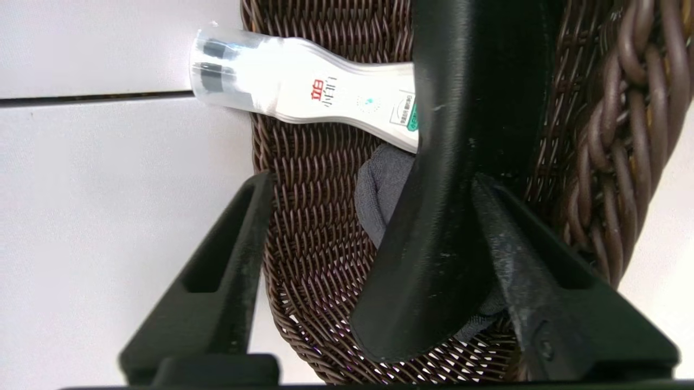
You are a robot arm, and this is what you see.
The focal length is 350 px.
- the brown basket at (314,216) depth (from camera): 265 millimeters
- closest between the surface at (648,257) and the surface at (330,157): the surface at (648,257)
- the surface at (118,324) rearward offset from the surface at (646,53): 142 millimeters
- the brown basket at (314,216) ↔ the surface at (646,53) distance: 213 millimeters
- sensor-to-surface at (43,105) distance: 165 millimeters
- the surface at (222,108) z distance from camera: 216 millimeters
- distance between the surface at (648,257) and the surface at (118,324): 302 millimeters
